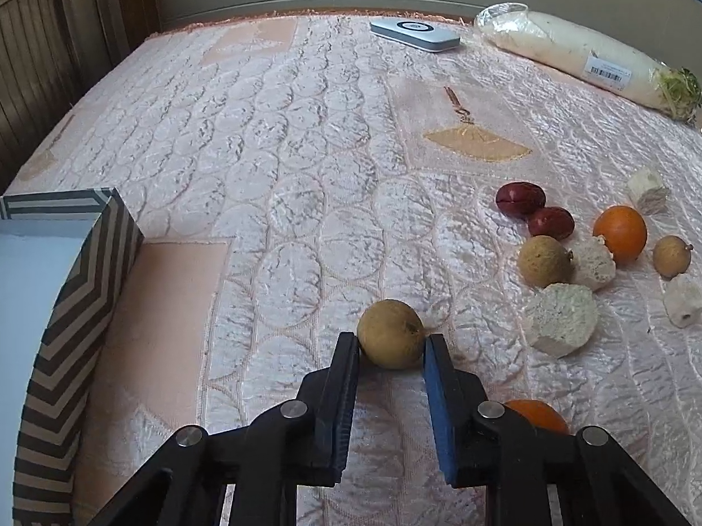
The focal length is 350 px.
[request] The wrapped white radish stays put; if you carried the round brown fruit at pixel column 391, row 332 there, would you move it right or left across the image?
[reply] Right.
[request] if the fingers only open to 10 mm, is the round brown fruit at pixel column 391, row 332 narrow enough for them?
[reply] No.
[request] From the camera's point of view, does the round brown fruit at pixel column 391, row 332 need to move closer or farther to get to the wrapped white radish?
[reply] Farther.
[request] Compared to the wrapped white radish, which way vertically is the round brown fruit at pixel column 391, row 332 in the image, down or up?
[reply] Down.
